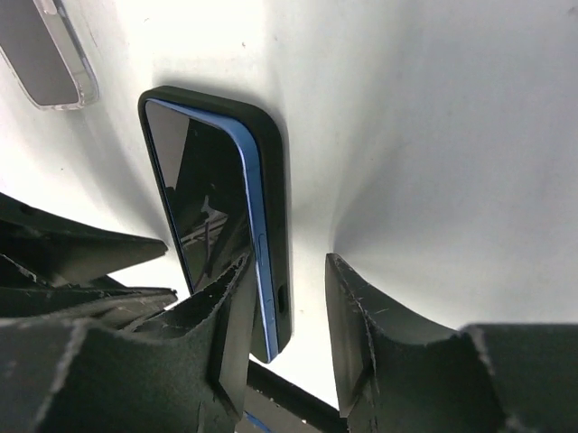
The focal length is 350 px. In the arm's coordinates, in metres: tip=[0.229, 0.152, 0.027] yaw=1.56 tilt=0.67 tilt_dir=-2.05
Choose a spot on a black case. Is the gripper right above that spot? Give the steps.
Black case: at (262, 126)
Where the gripper would land: (305, 244)
Error right in the picture ≈ -0.014 m
Error up in the picture ≈ 0.054 m
Picture right, in the arm's axes = (cos(yaw), sin(yaw)) = (cos(1.56), sin(1.56)) = (0.011, 1.000)
Picture up, in the arm's axes = (-sin(yaw), cos(yaw)) = (-1.000, 0.011)
Move = error right × picture right + error up × picture up = -0.014 × (0.011, 1.000) + 0.054 × (-1.000, 0.011) = (-0.054, -0.013) m
New position = tip + move = (0.229, 0.152) + (-0.054, -0.013) = (0.175, 0.139) m
Length of the move = √((-0.054)² + (-0.013)²) = 0.056 m
Lined up (within 0.02 m)? 0.056 ≥ 0.02, so no
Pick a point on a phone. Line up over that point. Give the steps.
Phone: at (215, 148)
Where the gripper would land: (305, 244)
Error right in the picture ≈ -0.030 m
Error up in the picture ≈ 0.046 m
Picture right, in the arm's axes = (cos(yaw), sin(yaw)) = (cos(1.56), sin(1.56)) = (0.011, 1.000)
Picture up, in the arm's axes = (-sin(yaw), cos(yaw)) = (-1.000, 0.011)
Move = error right × picture right + error up × picture up = -0.030 × (0.011, 1.000) + 0.046 × (-1.000, 0.011) = (-0.046, -0.029) m
New position = tip + move = (0.229, 0.152) + (-0.046, -0.029) = (0.183, 0.123) m
Length of the move = √((-0.046)² + (-0.029)²) = 0.054 m
Already lined up (within 0.02 m)? 0.054 ≥ 0.02, so no
